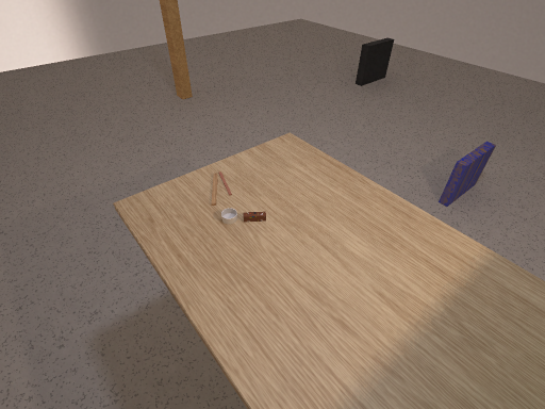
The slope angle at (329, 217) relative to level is 0°.
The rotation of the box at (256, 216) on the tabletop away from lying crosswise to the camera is 4°.
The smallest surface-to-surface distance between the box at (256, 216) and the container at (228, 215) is 1.7 centimetres.
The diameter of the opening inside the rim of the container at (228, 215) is 4.0 centimetres.
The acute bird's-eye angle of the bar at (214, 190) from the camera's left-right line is 84°.
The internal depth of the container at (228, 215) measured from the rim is 1.7 centimetres.
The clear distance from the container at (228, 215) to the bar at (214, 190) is 5.2 centimetres.
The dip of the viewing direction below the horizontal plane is 41°.
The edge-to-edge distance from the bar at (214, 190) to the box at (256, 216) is 9.7 centimetres.
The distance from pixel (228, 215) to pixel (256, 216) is 8.1 centimetres.
